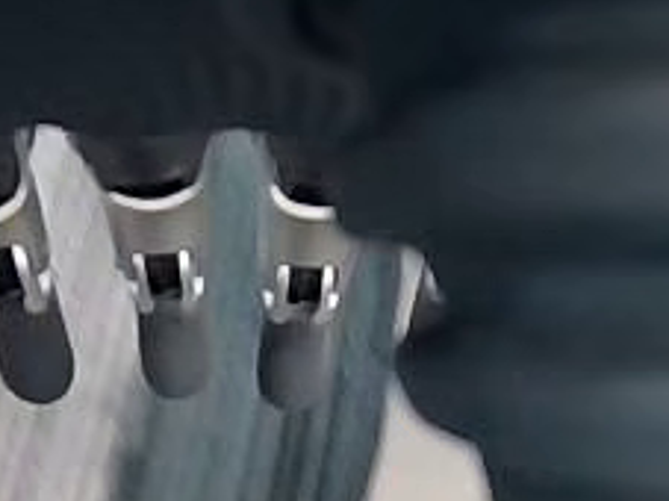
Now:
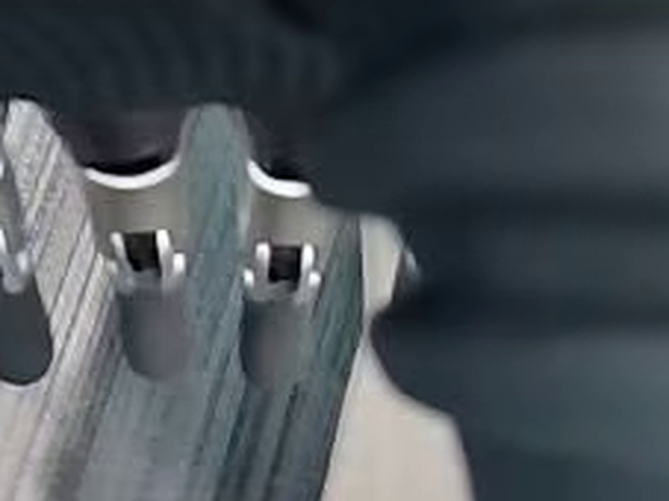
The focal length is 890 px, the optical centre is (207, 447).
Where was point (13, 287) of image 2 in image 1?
moved
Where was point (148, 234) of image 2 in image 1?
moved
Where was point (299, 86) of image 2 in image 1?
on the gripper
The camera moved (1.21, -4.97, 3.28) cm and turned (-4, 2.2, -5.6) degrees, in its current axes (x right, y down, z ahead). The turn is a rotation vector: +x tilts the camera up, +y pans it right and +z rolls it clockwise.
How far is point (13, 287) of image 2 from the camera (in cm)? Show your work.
Same point in image 1: it moved, so can't triangulate
Depth ≈ 16.3 cm
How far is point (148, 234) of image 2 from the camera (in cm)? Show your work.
Same point in image 1: it moved, so can't triangulate
Depth ≈ 16.2 cm
